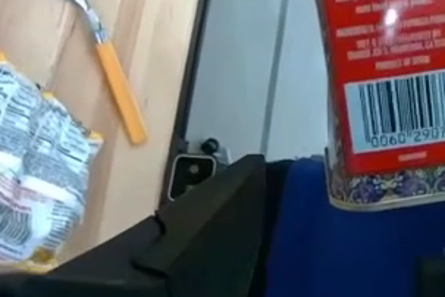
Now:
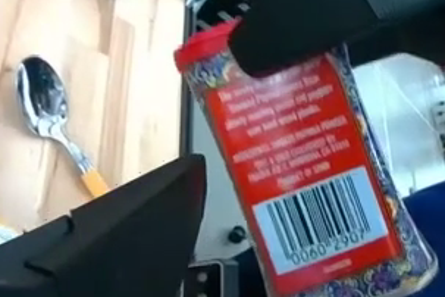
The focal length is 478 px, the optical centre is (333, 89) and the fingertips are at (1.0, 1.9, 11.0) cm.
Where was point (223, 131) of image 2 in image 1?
[331, 2]
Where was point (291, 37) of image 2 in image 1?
out of view
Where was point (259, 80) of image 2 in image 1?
out of view
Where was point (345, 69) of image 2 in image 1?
out of view
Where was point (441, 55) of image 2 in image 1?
out of view
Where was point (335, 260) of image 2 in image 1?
[412, 151]
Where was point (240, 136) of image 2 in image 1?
[347, 10]
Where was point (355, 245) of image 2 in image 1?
[434, 141]
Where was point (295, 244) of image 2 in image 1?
[378, 129]
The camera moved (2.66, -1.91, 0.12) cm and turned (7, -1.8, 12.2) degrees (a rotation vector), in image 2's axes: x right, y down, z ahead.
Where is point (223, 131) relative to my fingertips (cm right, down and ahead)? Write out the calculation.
Match in image 1: (331, 2)
Lens distortion: small
Without the rotation = (331, 2) rotated by (-7, 1.8, -12.2) degrees = (334, 62)
Disparity in x = 334 - 223 = 111 px
Pixels from centre = 334 - 333 = 1 px
Depth = (focal length * move right - pixels from centre * move ahead) / disparity = (478 * 2.66 - 1 * 0.12) / 111 = (1271.48 - 0.12) / 111 = 1271.36 / 111 = 11.5 cm
Right of the camera = (x - centre x) * depth / focal length = (223 - 333) * 11.5 / 478 = -2.6 cm
Down from the camera = (y - centre y) * depth / focal length = (131 - 89) * 11.5 / 478 = 1.0 cm
Offset = (right, down, depth) - fingertips = (-2.6, 1.0, 11.5) - (1.0, 1.9, 11.0) = (-3.6, -0.9, 0.5) cm
Between the fingers? maybe
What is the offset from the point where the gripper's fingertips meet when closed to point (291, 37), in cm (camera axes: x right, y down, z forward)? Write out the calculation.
Match in image 1: out of view, so can't triangulate
Estimated depth ~ 11.1 cm
Right of the camera = (x - centre x) * depth / focal length = (291 - 333) * 11.1 / 478 = -1.0 cm
Down from the camera = (y - centre y) * depth / focal length = (37 - 89) * 11.1 / 478 = -1.2 cm
Offset = (right, down, depth) - fingertips = (-1.0, -1.2, 11.1) - (1.0, 1.9, 11.0) = (-2.0, -3.1, 0.1) cm
Between the fingers? no
